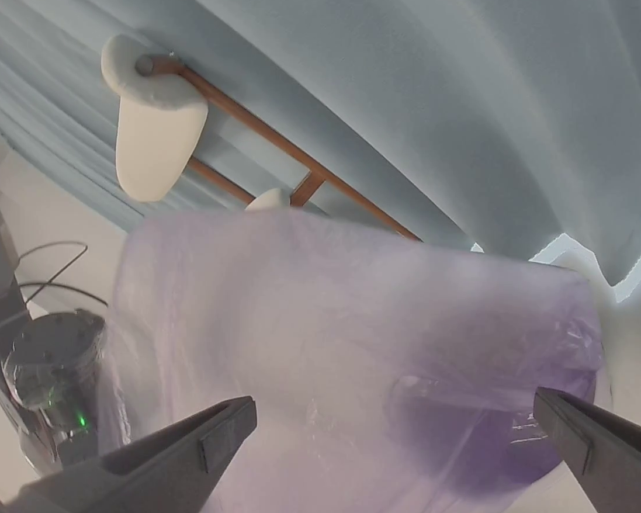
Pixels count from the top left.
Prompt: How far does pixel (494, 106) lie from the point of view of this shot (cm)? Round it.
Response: It's roughly 30 cm from the lens.

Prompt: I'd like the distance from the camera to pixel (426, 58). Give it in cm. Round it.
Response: I'd estimate 29 cm.

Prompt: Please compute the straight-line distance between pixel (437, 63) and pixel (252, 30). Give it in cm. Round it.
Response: Best guess: 20 cm.

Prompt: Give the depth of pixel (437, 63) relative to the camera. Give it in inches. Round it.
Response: It's 11 in away.

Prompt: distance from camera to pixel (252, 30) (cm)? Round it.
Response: 28 cm from the camera.

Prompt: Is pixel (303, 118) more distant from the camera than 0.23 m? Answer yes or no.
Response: Yes

